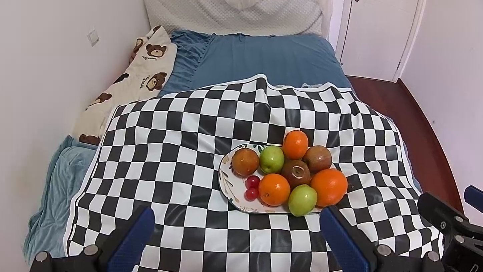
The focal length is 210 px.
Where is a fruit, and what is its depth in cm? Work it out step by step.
Location: (274, 188)
Edge pixels: (271, 173), (277, 205)
Size in pixels = √((277 − 271)² + (205 − 173)²) = 33 px
Real size ≈ 6.2 cm
Depth = focal length × real size / size in pixels = 210 × 6.2 / 33 = 39.5 cm
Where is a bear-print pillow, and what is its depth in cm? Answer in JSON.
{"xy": [150, 68], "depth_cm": 116.2}
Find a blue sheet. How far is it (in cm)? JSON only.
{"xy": [207, 59], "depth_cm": 127.4}
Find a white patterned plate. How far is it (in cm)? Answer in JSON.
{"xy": [231, 184], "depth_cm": 41.2}
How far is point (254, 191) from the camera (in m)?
0.390
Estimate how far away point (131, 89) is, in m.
1.057
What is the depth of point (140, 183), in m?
0.382
